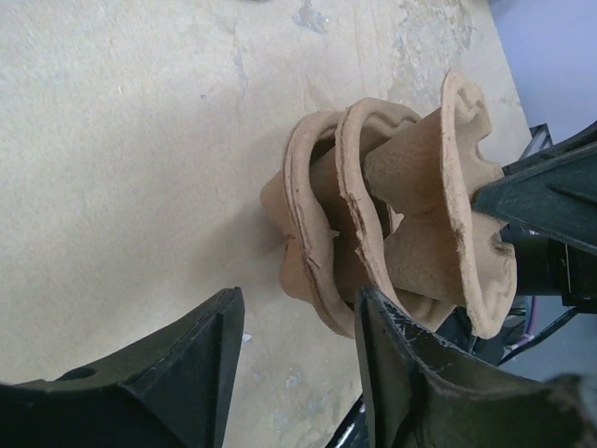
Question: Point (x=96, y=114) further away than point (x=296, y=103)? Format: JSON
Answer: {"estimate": false}

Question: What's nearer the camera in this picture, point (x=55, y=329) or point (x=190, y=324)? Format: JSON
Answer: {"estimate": "point (x=190, y=324)"}

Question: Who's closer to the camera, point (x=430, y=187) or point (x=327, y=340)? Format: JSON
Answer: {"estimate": "point (x=430, y=187)"}

